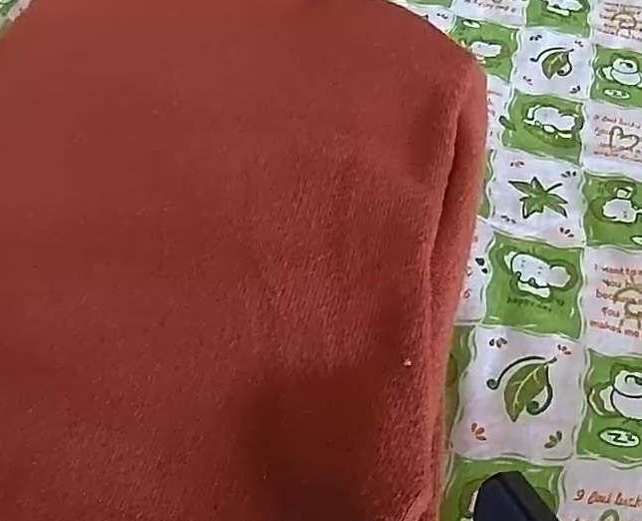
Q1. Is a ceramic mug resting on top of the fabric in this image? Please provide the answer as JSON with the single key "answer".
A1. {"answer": "no"}

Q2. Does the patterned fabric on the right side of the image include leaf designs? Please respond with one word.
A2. Yes

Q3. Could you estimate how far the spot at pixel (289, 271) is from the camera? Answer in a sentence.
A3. I'd say 0.187 m.

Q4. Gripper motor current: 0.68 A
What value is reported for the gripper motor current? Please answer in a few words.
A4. 0.68 A

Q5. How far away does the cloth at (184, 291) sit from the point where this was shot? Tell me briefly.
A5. 0.184 m from the camera.

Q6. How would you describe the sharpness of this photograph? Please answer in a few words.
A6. Slightly soft and grainy

